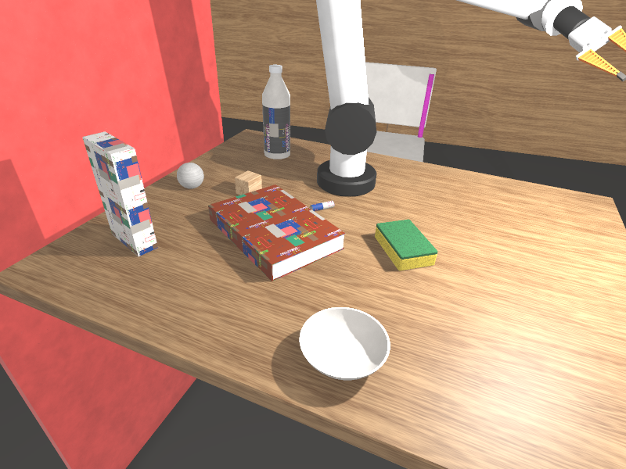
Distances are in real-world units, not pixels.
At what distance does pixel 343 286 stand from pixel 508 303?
0.251 m

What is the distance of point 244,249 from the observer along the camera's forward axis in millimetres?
681

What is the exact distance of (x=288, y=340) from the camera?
1.752 ft

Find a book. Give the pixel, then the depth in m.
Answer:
[276,230], 0.690 m

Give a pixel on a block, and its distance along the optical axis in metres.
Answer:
(247, 182), 0.828 metres

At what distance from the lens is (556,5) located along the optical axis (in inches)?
33.24

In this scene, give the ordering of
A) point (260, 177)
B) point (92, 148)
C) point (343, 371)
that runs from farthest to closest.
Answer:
1. point (260, 177)
2. point (92, 148)
3. point (343, 371)

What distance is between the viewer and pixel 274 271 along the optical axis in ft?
2.055

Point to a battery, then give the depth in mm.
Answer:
(321,205), 811 mm

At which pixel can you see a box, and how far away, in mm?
(121, 191), 602 mm

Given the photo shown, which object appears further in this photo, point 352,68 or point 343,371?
point 352,68

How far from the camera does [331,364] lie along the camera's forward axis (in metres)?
0.499

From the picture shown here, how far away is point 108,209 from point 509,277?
0.686m

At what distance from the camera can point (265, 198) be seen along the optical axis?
0.785m

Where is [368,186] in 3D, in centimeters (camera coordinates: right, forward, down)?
(12.1, 87.0, -10.5)

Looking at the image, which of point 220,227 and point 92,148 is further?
point 220,227

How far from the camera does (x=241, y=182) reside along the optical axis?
2.751 ft

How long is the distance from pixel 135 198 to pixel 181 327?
22.3cm

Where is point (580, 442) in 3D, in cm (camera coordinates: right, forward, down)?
(29.0, 43.1, 22.5)

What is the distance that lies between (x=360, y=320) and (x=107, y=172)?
1.440ft

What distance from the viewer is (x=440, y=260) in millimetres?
690
